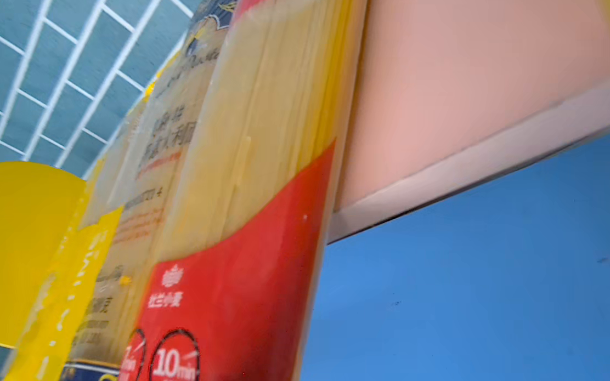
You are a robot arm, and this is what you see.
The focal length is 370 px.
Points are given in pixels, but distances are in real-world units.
The vector from the point at 106,139 to the point at 596,41 has a length of 61 centimeters.
In camera coordinates, the point at 251,194 has a depth of 12 centimeters.
The distance from the camera to the point at 106,139 is 58 centimeters.
